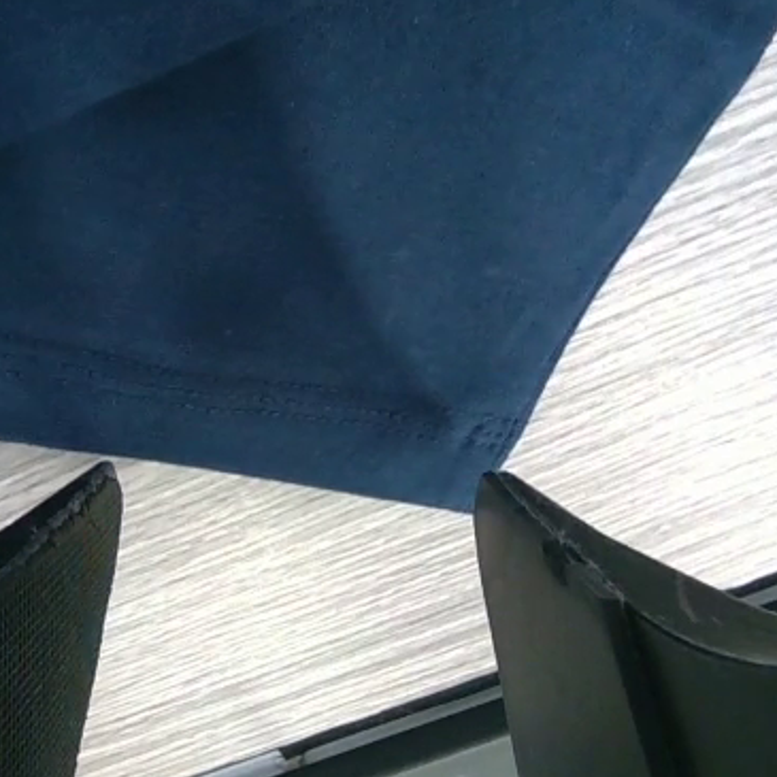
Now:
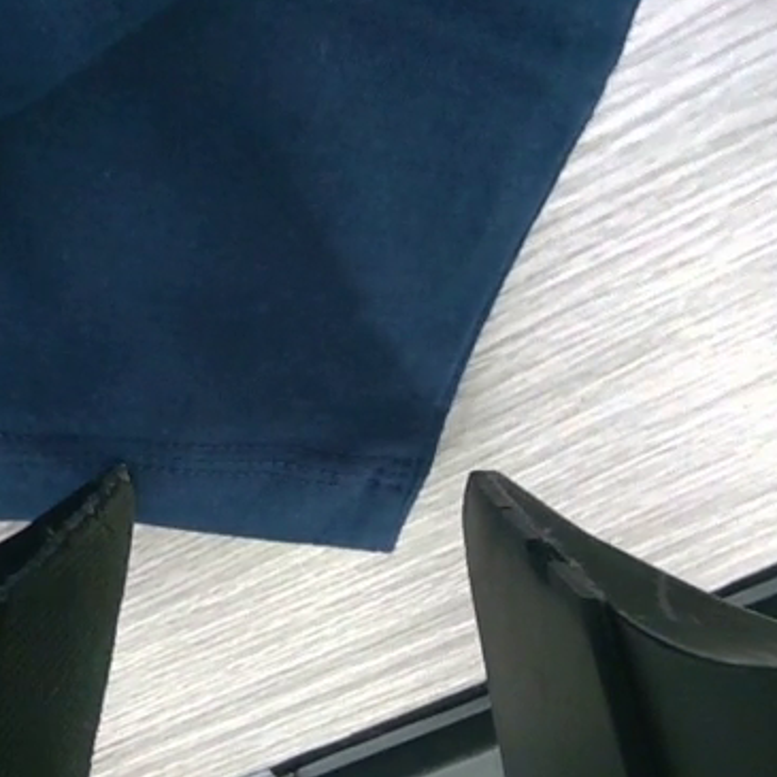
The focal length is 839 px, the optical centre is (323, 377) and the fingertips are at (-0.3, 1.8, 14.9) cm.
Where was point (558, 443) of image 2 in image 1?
[633, 426]
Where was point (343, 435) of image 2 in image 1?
[451, 389]
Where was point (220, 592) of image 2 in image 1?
[292, 553]
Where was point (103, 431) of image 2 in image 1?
[228, 368]
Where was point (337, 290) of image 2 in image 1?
[475, 241]
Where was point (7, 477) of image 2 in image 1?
[125, 410]
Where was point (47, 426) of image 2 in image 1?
[178, 359]
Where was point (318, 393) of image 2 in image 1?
[436, 344]
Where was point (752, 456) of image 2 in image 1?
out of view
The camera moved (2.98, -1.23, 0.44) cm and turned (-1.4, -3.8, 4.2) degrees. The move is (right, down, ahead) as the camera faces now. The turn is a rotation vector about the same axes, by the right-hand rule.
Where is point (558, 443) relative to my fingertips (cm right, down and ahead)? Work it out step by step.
Same point in image 1: (633, 426)
Lens distortion: small
With the camera's turn undone = (633, 426) rotated by (1.4, 3.8, -4.2) degrees = (700, 381)
Disparity in x = 700 - 558 = 142 px
Pixels from centre = 700 - 323 = 377 px
Depth = (focal length · move right - pixels from centre · move ahead) / disparity = (839 · 2.98 - 377 · 0.44) / 142 = (2500.22 - 165.88) / 142 = 2334.34 / 142 = 16.4 cm
Right of the camera = (x - centre x) · depth / focal length = (558 - 323) · 16.4 / 839 = 4.6 cm
Down from the camera = (y - centre y) · depth / focal length = (443 - 377) · 16.4 / 839 = 1.3 cm
Offset = (right, down, depth) - fingertips = (4.6, 1.3, 16.4) - (-0.3, 1.8, 14.9) = (4.9, -0.5, 1.5) cm
Between the fingers? maybe
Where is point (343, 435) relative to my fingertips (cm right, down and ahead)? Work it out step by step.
Same point in image 1: (451, 389)
Lens distortion: small
With the camera's turn undone = (451, 389) rotated by (1.4, 3.8, -4.2) degrees = (508, 357)
Disparity in x = 508 - 343 = 165 px
Pixels from centre = 508 - 323 = 185 px
Depth = (focal length · move right - pixels from centre · move ahead) / disparity = (839 · 2.98 - 185 · 0.44) / 165 = (2500.22 - 81.4) / 165 = 2418.82 / 165 = 14.7 cm
Right of the camera = (x - centre x) · depth / focal length = (343 - 323) · 14.7 / 839 = 0.4 cm
Down from the camera = (y - centre y) · depth / focal length = (435 - 377) · 14.7 / 839 = 1.0 cm
Offset = (right, down, depth) - fingertips = (0.4, 1.0, 14.7) - (-0.3, 1.8, 14.9) = (0.7, -0.8, -0.2) cm
Between the fingers? yes
